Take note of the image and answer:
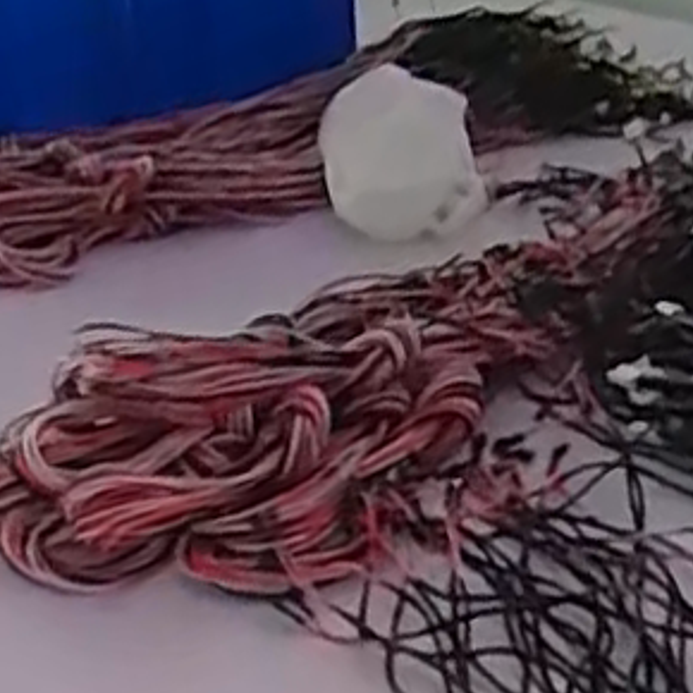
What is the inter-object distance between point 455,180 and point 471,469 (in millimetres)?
396

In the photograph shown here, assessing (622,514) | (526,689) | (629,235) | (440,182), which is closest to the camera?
(526,689)

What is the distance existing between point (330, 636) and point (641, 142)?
2.315 feet

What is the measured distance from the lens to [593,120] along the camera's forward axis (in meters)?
1.35

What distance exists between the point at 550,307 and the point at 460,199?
0.22 meters

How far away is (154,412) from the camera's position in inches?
30.90

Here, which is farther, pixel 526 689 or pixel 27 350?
pixel 27 350

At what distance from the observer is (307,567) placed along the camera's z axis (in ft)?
2.31

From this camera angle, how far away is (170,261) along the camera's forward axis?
114.7 cm

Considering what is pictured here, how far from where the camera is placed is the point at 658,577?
2.215 ft

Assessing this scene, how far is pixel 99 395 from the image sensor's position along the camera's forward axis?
785 mm

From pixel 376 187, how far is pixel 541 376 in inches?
12.08

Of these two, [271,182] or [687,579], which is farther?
[271,182]

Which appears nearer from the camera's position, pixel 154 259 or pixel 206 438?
pixel 206 438

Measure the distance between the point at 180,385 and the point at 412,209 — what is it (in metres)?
0.37

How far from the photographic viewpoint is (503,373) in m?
0.85

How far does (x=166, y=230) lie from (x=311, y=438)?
0.44 m

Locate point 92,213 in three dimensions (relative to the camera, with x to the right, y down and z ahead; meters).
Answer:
(-0.205, -0.107, 1.137)

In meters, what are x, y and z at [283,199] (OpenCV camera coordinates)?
(-0.054, -0.126, 1.199)

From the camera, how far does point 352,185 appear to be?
114.2 cm

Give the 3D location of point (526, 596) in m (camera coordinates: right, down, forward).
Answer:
(0.088, 0.122, 0.673)

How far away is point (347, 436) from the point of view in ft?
2.62

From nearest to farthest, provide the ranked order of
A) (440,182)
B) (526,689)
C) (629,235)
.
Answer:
(526,689), (629,235), (440,182)
